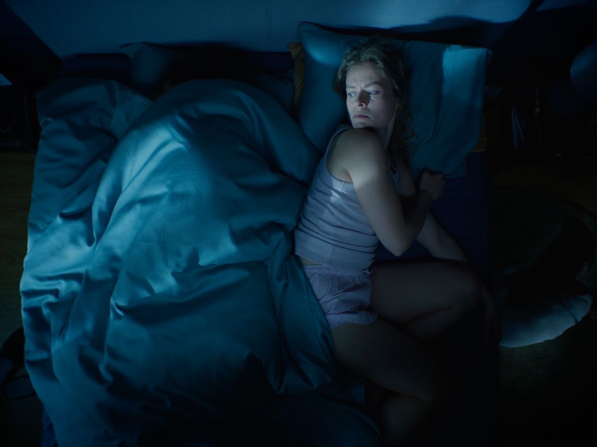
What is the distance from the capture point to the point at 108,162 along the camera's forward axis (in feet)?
3.42

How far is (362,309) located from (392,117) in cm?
66

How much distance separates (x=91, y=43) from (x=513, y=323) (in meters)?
2.22

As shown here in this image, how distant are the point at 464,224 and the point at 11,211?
2.27 m

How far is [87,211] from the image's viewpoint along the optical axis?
43.5 inches

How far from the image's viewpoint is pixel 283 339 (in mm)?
1099

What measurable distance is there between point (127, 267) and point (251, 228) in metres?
0.39

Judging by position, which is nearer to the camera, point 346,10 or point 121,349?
point 121,349

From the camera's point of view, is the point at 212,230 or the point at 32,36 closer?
the point at 212,230

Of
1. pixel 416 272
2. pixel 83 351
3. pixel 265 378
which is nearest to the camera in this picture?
pixel 83 351

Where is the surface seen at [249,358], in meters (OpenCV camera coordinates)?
(-0.15, 0.40, 0.96)

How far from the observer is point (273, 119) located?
3.90 ft

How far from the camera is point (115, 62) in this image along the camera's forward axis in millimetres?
1478

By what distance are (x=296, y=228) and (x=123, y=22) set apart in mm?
1157

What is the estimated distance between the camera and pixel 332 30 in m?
1.42

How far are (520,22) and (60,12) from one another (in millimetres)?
1866

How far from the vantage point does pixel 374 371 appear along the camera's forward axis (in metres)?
1.03

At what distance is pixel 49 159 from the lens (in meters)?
1.17

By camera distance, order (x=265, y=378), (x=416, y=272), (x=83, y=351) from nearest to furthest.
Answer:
(x=83, y=351)
(x=265, y=378)
(x=416, y=272)

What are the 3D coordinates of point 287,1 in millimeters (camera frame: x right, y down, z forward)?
(-49, -889, 1302)

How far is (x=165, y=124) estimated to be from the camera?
101cm

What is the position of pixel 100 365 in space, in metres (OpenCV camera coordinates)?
(-0.54, 0.39, 0.84)

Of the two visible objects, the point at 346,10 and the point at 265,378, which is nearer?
the point at 265,378
